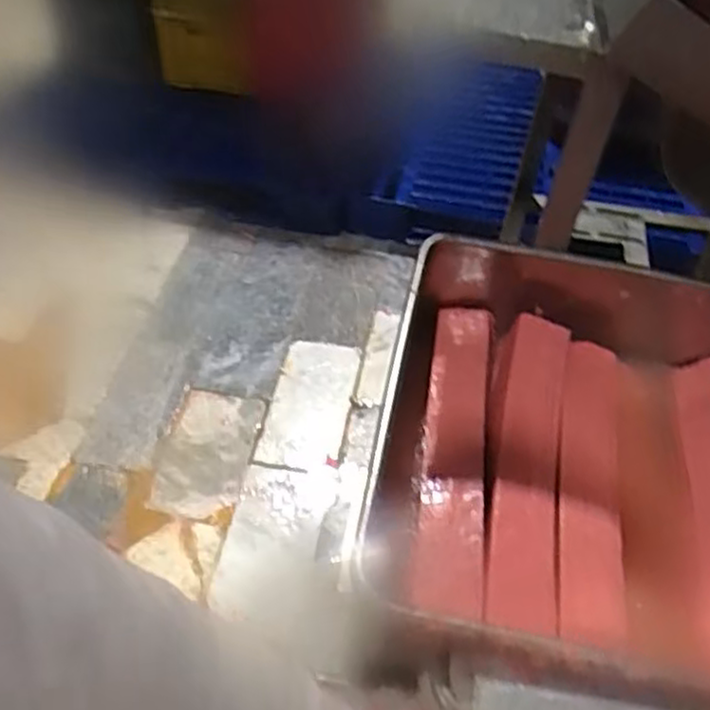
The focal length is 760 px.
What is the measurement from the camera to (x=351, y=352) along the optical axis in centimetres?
207.0

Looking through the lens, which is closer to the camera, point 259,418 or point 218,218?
point 259,418

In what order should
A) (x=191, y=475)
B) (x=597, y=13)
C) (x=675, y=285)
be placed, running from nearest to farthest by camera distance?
(x=597, y=13) → (x=675, y=285) → (x=191, y=475)

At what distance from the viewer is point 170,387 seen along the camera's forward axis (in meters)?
1.962

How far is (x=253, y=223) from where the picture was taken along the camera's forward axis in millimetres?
2473

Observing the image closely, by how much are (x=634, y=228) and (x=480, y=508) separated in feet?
3.622

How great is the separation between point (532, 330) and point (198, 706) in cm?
108.8

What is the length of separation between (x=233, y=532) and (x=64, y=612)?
1.438 meters

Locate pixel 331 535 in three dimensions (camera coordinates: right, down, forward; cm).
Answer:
(-5.1, 39.8, 167.3)

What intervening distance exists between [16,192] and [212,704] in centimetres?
261.8

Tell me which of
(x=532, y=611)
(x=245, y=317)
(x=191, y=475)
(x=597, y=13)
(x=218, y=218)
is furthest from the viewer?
(x=218, y=218)

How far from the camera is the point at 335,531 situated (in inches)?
66.11

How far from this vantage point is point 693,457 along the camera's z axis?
4.042 ft

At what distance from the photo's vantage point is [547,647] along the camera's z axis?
0.794 m

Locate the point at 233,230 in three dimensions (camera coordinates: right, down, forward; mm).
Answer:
(-393, -402, 2448)

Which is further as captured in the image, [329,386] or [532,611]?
[329,386]

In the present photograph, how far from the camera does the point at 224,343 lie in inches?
80.78

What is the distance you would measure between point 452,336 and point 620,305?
303mm

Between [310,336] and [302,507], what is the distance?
0.586m

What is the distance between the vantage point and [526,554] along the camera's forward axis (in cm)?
103.3

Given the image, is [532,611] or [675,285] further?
[675,285]

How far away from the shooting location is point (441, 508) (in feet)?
3.566

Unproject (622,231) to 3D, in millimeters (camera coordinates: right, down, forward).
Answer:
(671, -311, 1910)
